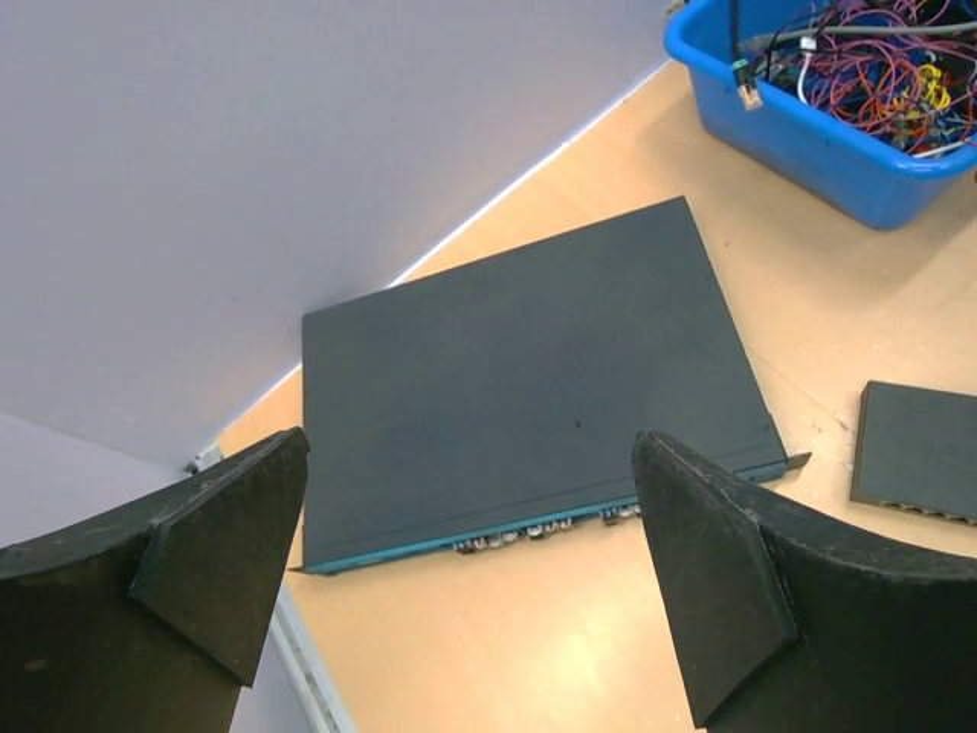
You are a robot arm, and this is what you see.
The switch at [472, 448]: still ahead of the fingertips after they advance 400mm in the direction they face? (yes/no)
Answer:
no
